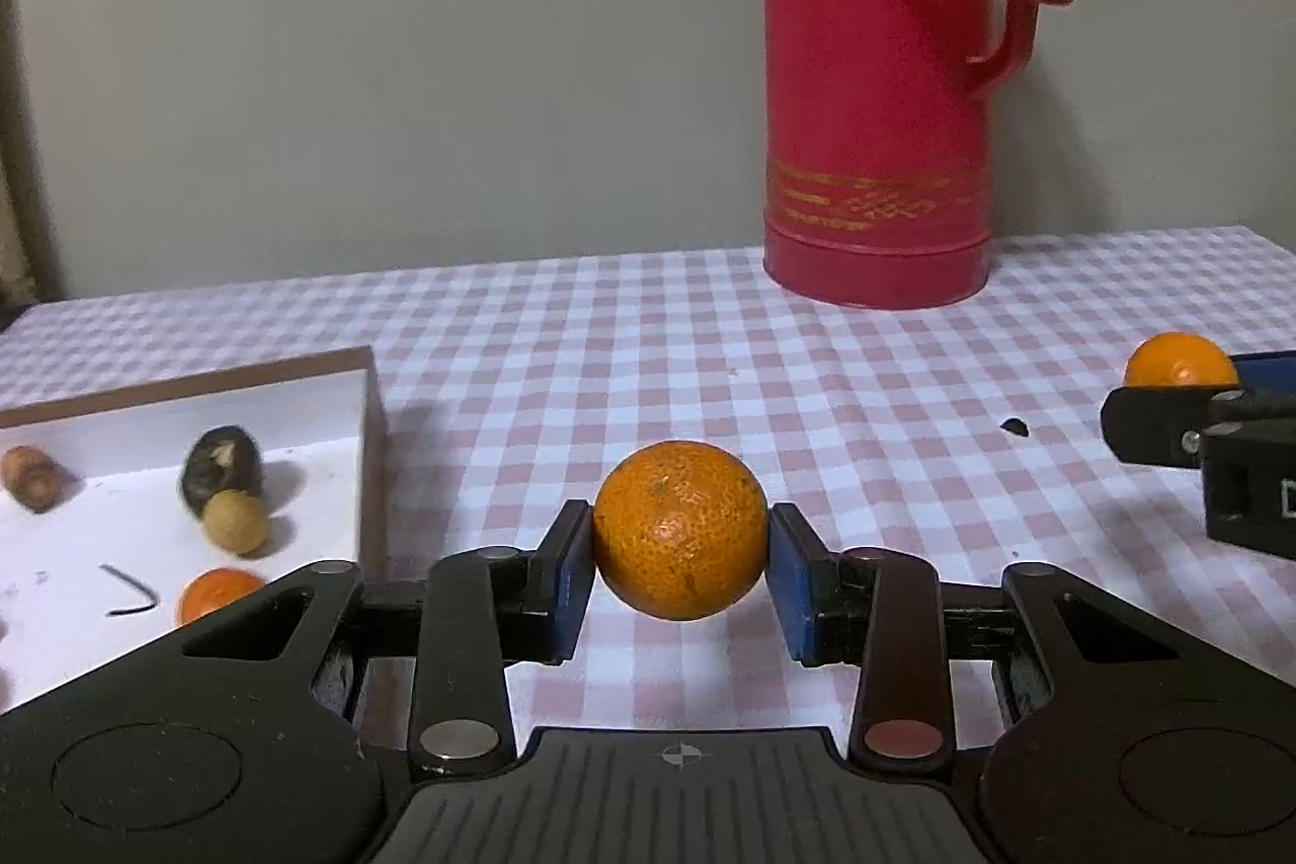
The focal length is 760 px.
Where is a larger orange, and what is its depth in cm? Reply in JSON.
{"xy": [679, 518], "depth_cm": 13.9}
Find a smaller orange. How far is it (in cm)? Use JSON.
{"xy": [218, 582], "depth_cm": 19.8}
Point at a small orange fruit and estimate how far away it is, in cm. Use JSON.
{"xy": [1175, 358], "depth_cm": 16.0}
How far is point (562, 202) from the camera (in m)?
0.571
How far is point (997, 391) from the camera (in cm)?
34.8
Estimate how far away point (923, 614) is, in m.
0.086
